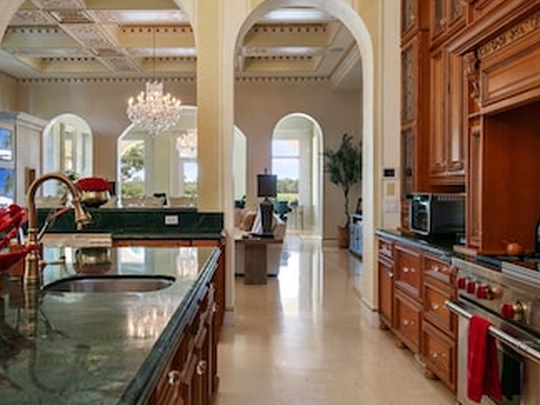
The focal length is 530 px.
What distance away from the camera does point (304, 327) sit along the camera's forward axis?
486cm

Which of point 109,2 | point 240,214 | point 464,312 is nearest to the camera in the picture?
point 464,312

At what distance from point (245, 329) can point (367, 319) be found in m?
1.17

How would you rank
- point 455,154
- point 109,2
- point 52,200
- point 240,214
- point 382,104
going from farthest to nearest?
point 240,214 → point 52,200 → point 109,2 → point 382,104 → point 455,154

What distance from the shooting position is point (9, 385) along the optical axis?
0.91m

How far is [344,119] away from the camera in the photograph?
1140 centimetres

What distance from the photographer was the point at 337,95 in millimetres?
11355

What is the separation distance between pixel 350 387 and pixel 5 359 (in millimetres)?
2801

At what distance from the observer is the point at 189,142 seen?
11.7m

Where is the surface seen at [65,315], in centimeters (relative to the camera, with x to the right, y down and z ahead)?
(-55, 30, 139)

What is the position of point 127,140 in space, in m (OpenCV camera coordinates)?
(-4.20, -1.82, 15.07)

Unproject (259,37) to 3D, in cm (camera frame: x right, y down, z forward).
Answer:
(-19, -278, 870)

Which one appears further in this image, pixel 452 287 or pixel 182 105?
pixel 182 105

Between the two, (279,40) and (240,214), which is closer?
(279,40)

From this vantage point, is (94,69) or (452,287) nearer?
(452,287)

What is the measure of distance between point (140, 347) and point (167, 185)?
1406 centimetres

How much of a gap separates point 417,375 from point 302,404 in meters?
0.95

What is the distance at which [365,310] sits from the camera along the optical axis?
5.25 meters

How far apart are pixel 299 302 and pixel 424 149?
233 centimetres

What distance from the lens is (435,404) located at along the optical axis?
328 cm

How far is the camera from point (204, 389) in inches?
93.0

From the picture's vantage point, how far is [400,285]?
4175 millimetres

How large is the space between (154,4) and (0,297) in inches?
240
